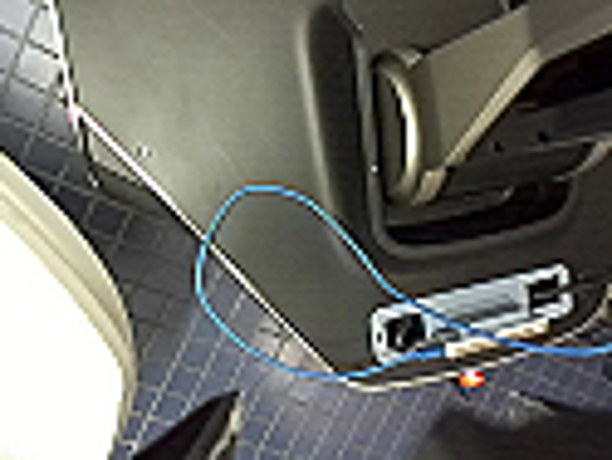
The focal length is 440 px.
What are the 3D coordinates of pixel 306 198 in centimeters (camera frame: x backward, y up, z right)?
(-37.6, 2.7, 0.0)

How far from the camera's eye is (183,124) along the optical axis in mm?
353

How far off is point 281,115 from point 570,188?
280 mm

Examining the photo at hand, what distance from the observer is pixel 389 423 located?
84.0 centimetres

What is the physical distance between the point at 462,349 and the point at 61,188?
56.1 cm

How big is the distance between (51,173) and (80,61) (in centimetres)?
33.6

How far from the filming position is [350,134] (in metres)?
0.362

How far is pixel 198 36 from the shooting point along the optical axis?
35.3 centimetres

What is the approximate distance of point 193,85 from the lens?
0.354m

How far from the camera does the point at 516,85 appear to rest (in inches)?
9.49

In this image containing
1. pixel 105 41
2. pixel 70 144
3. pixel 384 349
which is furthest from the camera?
pixel 70 144

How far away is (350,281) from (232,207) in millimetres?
124

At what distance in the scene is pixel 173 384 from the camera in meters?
0.714

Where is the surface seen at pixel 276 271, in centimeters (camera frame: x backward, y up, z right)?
(-37.7, -3.6, -2.5)

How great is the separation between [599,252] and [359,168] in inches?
11.87

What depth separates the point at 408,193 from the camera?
1.104 ft

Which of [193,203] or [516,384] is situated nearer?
[193,203]

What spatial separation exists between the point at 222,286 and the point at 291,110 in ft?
1.318

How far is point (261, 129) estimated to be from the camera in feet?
1.208

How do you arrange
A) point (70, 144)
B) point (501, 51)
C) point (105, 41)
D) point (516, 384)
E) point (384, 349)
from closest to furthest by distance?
point (501, 51)
point (105, 41)
point (384, 349)
point (70, 144)
point (516, 384)

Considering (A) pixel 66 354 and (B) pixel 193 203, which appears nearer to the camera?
(A) pixel 66 354

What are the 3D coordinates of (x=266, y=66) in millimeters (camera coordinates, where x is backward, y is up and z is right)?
(-366, 136, -32)

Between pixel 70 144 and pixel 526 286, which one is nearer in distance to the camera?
pixel 526 286
